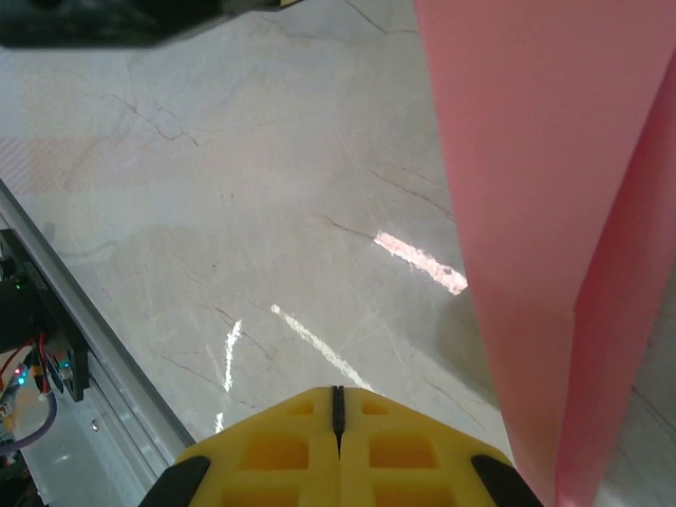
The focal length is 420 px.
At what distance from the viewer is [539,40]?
7.4cm

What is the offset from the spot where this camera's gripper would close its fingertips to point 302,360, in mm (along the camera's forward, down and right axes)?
(49, 1, -12)

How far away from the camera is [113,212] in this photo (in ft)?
0.743

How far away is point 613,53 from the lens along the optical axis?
6.8cm

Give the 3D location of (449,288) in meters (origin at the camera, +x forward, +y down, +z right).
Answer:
(0.098, 0.008, 0.027)

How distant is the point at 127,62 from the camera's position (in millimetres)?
180

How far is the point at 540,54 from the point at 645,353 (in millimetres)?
57

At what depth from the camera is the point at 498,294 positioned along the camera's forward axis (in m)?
0.089

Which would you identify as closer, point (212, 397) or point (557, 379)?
point (557, 379)

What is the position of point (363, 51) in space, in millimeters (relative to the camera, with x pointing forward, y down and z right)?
(100, -49, 7)

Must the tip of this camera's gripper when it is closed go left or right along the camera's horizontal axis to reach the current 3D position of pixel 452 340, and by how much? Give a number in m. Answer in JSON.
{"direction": "right", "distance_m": 0.028}

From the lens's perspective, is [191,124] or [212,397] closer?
[191,124]

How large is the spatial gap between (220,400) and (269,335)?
0.060 m

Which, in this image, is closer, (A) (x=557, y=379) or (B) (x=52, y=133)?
(A) (x=557, y=379)

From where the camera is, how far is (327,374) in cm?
13.5

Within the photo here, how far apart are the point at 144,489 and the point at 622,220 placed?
1.106ft

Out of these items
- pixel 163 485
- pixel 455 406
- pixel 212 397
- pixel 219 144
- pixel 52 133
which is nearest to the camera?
pixel 163 485

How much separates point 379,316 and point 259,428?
0.051 m

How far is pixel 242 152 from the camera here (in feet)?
0.458

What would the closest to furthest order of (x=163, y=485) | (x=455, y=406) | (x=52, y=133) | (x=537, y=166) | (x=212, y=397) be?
(x=163, y=485)
(x=537, y=166)
(x=455, y=406)
(x=212, y=397)
(x=52, y=133)

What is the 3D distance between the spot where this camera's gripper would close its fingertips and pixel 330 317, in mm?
39

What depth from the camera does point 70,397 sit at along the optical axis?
14.96 inches

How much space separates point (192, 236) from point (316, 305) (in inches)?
2.85

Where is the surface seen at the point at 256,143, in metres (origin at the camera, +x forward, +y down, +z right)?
(0.134, -0.036, -0.025)

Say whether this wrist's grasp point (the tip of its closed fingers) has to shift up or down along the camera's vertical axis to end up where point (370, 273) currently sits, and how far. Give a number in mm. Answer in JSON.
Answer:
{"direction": "up", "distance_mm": 30}

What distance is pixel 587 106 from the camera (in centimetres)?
7.1

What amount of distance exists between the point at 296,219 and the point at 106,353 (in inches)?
9.39
